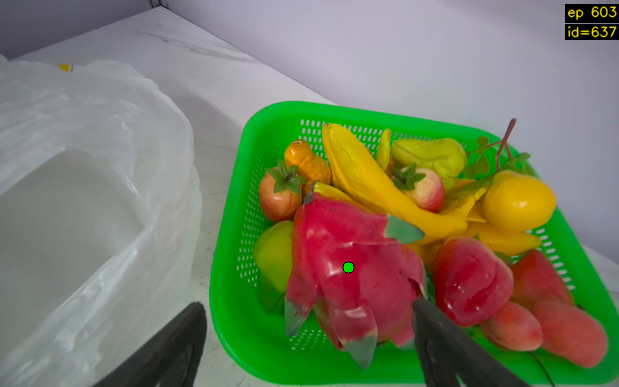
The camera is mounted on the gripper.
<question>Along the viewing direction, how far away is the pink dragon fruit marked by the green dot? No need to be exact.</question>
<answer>14 cm</answer>
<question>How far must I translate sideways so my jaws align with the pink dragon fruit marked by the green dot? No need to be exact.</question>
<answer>Right: 3 cm</answer>
